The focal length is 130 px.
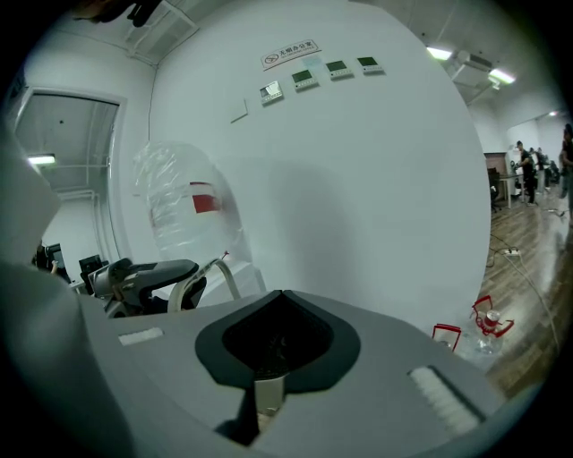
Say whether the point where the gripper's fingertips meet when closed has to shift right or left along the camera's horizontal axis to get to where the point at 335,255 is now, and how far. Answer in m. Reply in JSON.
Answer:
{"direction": "right", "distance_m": 0.166}

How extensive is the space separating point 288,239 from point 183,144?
1.586ft

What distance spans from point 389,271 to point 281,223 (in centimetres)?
40.7

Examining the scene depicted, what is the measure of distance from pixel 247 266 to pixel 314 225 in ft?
0.919

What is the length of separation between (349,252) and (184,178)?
0.560 m

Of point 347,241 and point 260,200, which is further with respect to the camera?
point 260,200

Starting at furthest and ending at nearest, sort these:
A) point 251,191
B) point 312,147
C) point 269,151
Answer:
point 251,191, point 269,151, point 312,147

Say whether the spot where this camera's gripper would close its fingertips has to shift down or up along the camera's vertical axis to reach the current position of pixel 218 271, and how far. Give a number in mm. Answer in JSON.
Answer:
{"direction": "down", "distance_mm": 93}

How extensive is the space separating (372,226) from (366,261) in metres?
0.117

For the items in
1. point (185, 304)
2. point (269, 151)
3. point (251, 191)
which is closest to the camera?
point (185, 304)

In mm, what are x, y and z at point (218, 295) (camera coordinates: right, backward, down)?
(-193, -337, 192)

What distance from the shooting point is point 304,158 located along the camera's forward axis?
1.315 ft

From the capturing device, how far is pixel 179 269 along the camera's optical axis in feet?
0.428

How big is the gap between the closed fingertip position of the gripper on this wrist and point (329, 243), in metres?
0.353

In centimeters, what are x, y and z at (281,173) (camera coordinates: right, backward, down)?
(-1.9, -43.4, -18.1)

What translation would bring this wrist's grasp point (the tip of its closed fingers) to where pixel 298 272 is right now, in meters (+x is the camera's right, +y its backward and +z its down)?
(0.049, -0.377, 0.111)

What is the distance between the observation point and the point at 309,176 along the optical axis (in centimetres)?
40.8

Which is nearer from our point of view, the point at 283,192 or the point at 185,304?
the point at 185,304

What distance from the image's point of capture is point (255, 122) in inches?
16.67

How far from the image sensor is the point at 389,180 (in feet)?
1.095

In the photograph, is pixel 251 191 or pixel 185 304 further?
pixel 251 191

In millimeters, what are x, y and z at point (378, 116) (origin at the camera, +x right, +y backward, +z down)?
(281, -299, -343)

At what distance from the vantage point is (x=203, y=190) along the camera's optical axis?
381 mm

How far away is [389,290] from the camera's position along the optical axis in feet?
1.275

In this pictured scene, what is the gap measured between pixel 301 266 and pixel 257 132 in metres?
0.513

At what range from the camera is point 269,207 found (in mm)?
471

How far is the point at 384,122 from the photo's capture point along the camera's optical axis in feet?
0.976
